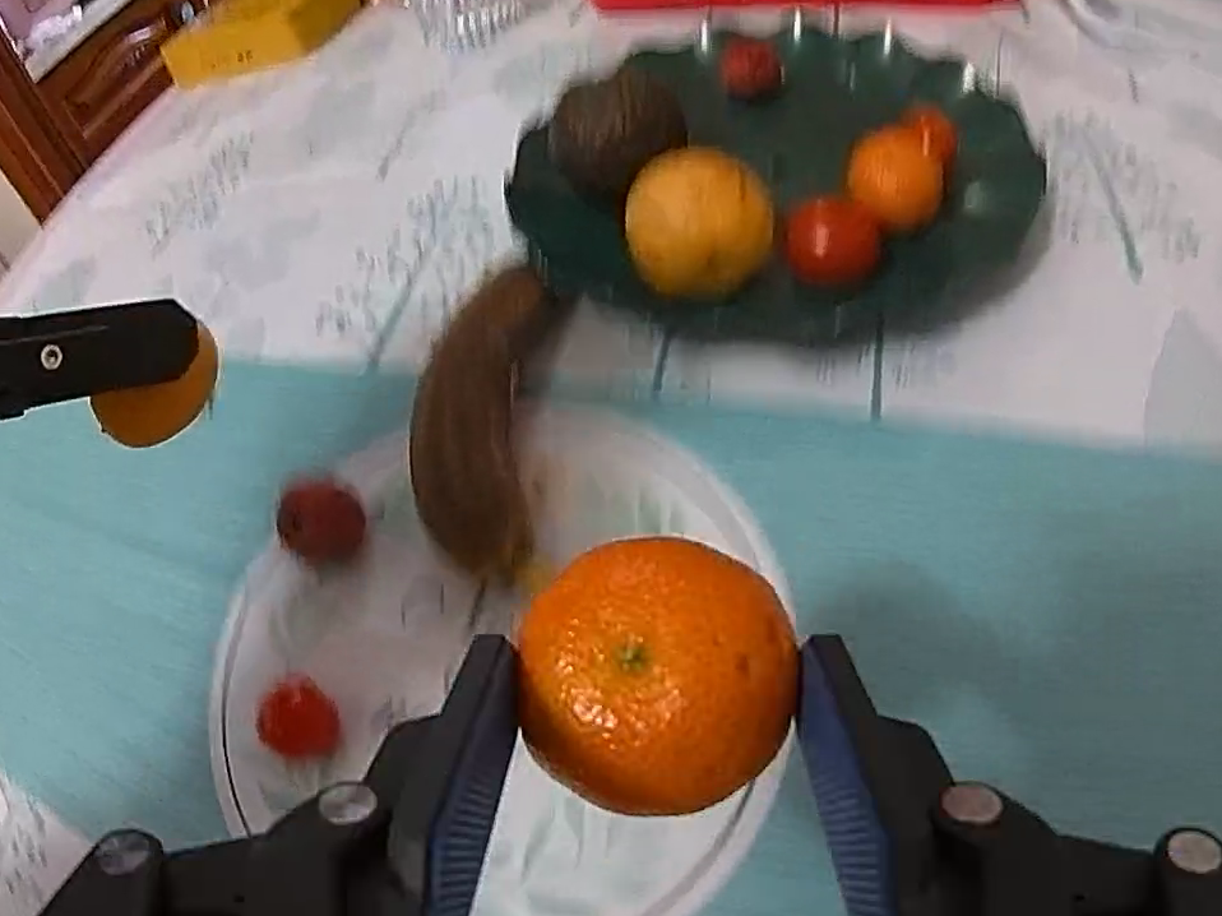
What's the minimum gripper opening that fits around the yellow fruit at (699, 220)? No need to be exact.
=> 56 millimeters
hey which is further back, the orange or the brown banana
=> The brown banana
How far do you reckon the yellow fruit at (699, 220) is from the yellow box at (255, 28)? No need to be exact.
=> 522 millimeters
What gripper opening do I need for the orange? No need to be exact.
=> 42 millimeters
Which is the more faraway one, the brown round fruit at (606, 128) or the yellow box?
=> The yellow box
What is the depth value of the dark green dish? No need to be exact.
=> 302 millimeters
